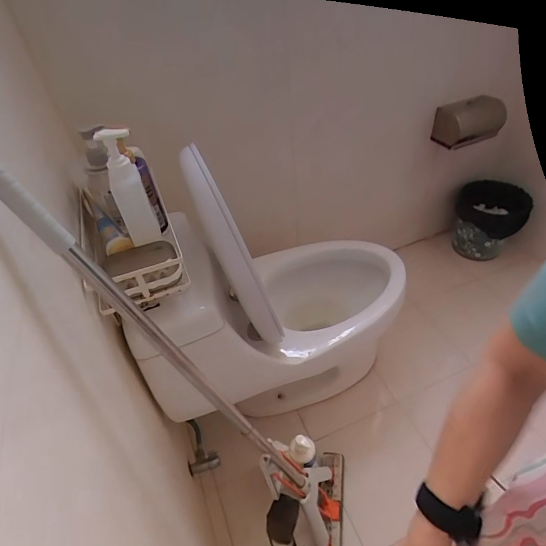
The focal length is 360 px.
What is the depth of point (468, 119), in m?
1.226
